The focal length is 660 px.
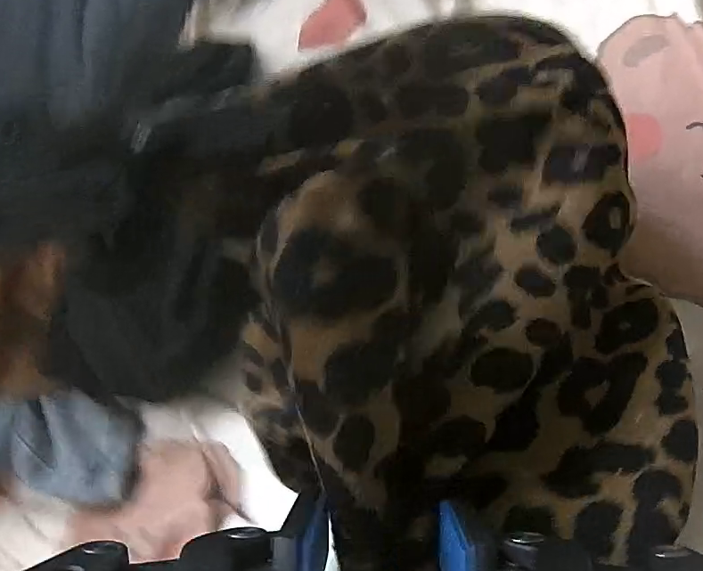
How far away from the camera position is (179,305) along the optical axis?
0.445 metres

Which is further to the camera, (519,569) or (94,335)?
(94,335)

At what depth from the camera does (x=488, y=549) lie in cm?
9.4

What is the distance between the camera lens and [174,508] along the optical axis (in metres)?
0.420

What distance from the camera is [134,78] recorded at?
0.682m

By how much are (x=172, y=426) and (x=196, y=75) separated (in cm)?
31.8

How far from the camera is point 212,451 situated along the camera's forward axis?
0.429 m

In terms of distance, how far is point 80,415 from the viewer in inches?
19.78

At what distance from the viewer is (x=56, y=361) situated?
487mm

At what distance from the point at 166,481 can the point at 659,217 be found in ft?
1.188

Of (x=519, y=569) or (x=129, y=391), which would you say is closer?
(x=519, y=569)

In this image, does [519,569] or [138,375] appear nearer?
[519,569]

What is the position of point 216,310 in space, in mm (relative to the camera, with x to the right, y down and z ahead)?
(-93, 16, 449)

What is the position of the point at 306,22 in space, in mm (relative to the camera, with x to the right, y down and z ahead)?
(-44, -243, 577)

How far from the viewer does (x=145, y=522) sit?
43.5 centimetres

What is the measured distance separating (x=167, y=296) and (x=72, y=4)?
421mm

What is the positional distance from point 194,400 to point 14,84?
0.449 meters

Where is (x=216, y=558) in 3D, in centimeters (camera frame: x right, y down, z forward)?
(-2.0, 3.8, 8.7)

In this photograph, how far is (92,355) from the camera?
44.4 centimetres

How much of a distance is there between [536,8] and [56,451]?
51.9 centimetres

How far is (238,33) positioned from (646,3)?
0.408m
